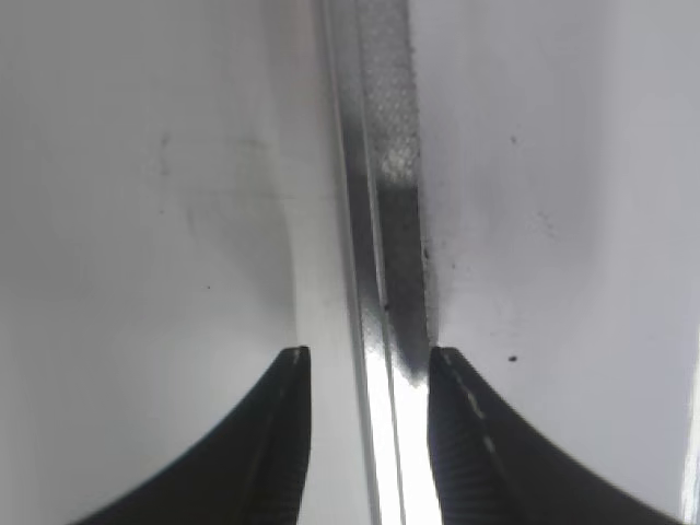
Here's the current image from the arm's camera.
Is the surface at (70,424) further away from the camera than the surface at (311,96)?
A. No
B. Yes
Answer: B. Yes
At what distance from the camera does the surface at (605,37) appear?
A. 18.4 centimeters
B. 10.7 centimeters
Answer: B. 10.7 centimeters
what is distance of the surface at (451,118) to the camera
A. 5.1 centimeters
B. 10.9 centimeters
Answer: B. 10.9 centimeters
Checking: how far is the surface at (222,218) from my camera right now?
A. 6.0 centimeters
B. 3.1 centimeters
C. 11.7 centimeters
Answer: C. 11.7 centimeters
